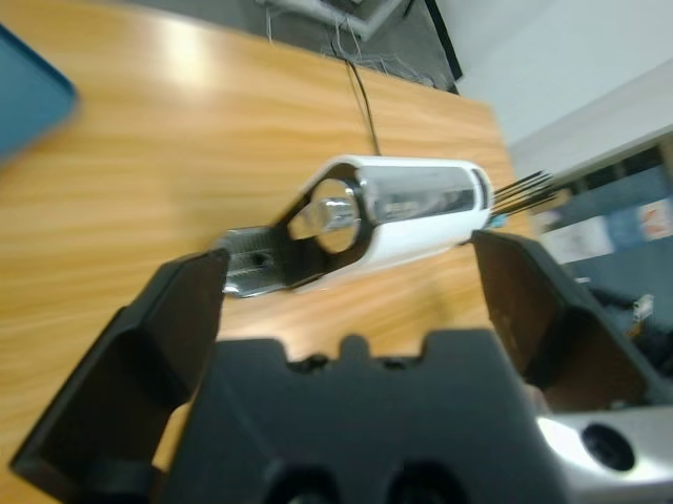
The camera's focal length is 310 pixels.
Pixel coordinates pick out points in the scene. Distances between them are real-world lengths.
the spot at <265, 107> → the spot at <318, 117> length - 9.7 cm.
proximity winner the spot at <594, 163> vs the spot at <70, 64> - The spot at <70, 64>.
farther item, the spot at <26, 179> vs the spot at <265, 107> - The spot at <265, 107>.
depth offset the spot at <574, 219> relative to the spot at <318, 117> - 164.7 cm.
